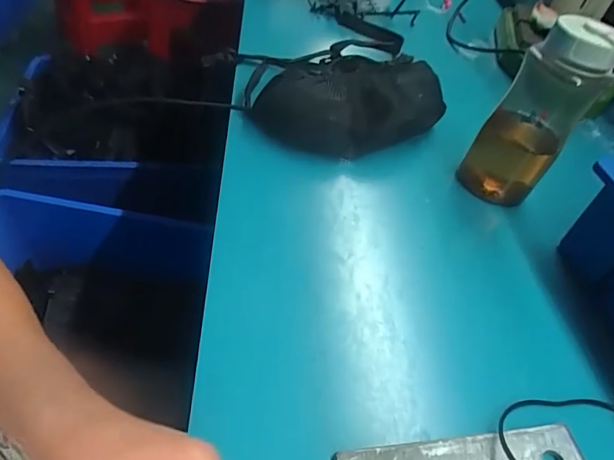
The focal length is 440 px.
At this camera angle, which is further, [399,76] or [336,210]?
[399,76]

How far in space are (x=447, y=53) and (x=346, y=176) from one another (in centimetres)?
45.0

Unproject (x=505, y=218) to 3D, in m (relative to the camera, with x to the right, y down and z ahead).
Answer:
(0.242, -0.014, 0.535)

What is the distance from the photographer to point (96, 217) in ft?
3.187

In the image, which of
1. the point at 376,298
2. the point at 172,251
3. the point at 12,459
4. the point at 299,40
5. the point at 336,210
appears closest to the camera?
the point at 12,459

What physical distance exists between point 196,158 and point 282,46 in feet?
1.130

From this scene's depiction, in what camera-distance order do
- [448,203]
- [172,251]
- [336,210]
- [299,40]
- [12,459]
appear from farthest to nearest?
[172,251] → [299,40] → [448,203] → [336,210] → [12,459]

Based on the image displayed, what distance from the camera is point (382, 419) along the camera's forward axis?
0.337 metres

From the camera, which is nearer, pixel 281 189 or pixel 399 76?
pixel 281 189

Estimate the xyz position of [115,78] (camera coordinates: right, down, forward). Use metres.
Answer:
(-0.483, -0.383, 1.098)

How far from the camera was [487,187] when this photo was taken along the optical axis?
0.544m

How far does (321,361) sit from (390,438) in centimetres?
7.7

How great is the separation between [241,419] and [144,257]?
751mm

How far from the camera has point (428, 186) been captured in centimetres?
54.1

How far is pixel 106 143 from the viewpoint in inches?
43.34

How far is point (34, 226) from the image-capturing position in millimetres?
965

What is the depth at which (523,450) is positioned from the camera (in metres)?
0.335

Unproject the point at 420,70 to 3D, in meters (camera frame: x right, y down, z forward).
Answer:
(0.161, -0.226, 0.620)

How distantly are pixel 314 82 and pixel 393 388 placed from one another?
360 mm

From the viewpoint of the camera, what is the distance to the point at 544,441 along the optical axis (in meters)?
0.341

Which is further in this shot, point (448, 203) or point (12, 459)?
point (448, 203)

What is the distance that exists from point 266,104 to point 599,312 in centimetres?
43.9

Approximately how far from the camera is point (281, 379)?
34.6cm
